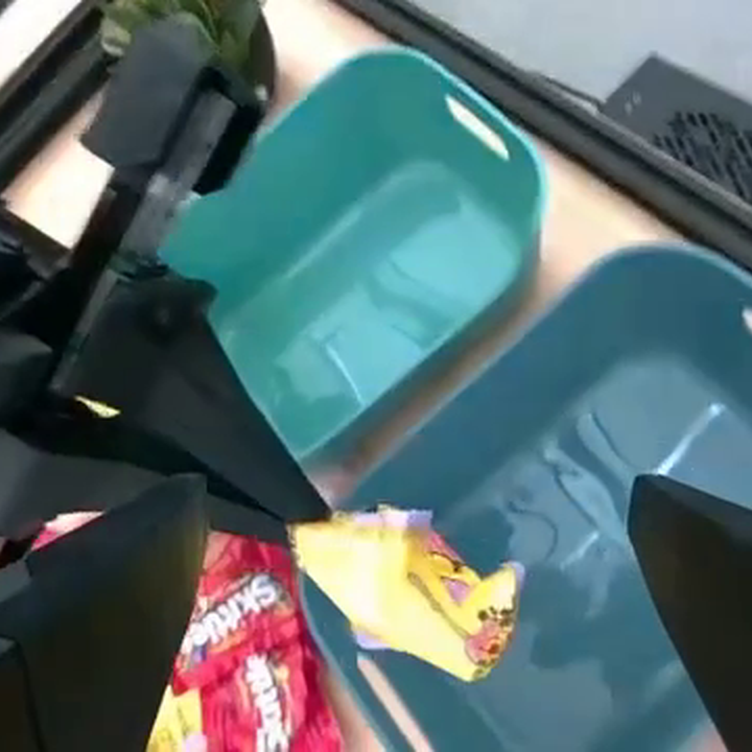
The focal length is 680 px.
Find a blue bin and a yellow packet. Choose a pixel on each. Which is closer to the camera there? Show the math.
Blue bin: at (642, 387), depth ≈ 31.0 cm
Yellow packet: at (425, 608), depth ≈ 16.2 cm
Compare the depths: 16.2 < 31.0
Closer to the camera: yellow packet
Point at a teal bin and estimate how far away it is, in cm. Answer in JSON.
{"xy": [364, 239], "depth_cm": 39.5}
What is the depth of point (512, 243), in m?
0.352
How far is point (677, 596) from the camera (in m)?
0.094
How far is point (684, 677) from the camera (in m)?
0.265
